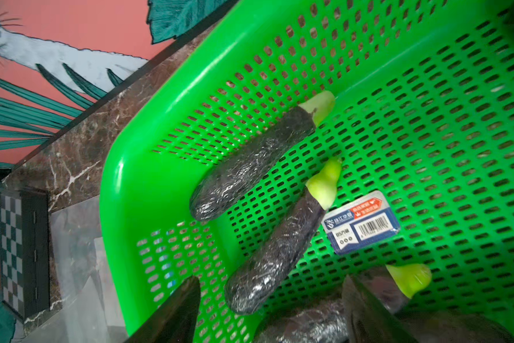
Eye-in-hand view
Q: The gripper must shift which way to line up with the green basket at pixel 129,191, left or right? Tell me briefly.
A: Easy: left.
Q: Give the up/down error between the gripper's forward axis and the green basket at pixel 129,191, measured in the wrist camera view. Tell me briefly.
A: Shift 9mm up to line up.
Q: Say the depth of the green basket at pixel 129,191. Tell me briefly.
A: Somewhere near 152mm.
